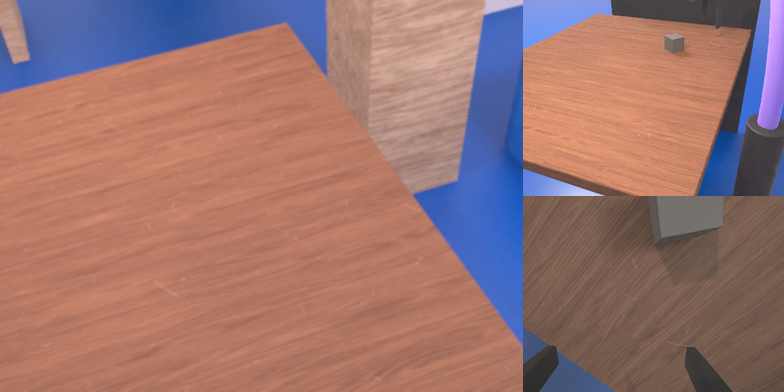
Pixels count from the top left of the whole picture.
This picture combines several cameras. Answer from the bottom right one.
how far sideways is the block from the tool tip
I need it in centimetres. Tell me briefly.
Estimate: 4.9 cm to the right.
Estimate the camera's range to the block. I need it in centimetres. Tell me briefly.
The camera is 11.2 cm from the block.
